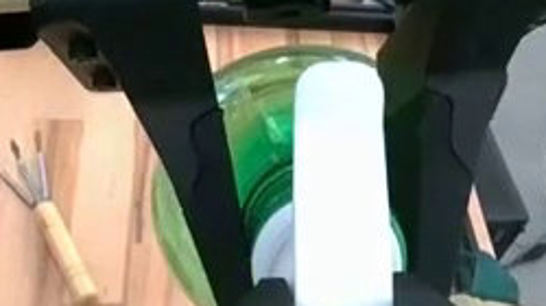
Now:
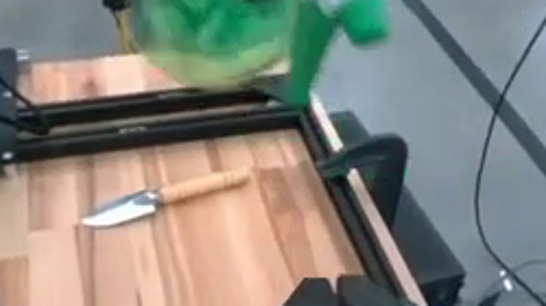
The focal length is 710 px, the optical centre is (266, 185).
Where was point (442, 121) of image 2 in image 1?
[532, 52]
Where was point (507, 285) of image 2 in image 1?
out of view
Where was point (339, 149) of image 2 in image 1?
hidden
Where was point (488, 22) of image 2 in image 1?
out of view
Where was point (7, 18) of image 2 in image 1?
out of view
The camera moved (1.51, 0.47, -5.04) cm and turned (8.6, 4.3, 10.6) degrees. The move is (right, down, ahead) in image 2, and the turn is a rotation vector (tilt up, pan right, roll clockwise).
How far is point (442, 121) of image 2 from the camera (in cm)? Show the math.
Match in image 1: (532, 52)
Lens distortion: small
Corrected for the turn = (532, 52) rotated by (-8.6, -4.3, -10.6) degrees = (450, 122)
Disparity in x = 450 − 442 = 8 px, too small to triangulate
Estimated depth ≈ 225.0 cm
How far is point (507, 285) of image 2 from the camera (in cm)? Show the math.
Match in image 1: out of view, so can't triangulate
Estimated depth ≈ 176.0 cm
